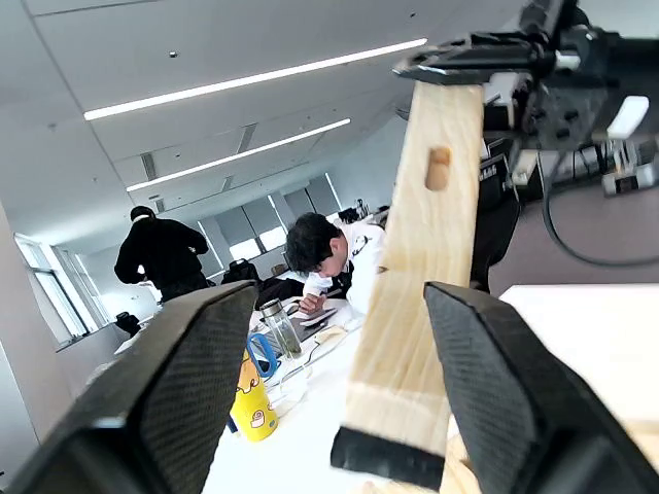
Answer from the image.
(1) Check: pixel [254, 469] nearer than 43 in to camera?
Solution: yep
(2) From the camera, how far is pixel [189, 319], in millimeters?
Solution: 65 mm
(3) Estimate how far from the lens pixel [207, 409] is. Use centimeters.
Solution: 7 cm
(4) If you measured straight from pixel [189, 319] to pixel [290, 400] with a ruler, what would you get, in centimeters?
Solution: 70 cm
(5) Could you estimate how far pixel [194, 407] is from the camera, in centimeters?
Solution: 6 cm
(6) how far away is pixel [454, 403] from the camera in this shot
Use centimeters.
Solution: 8 cm
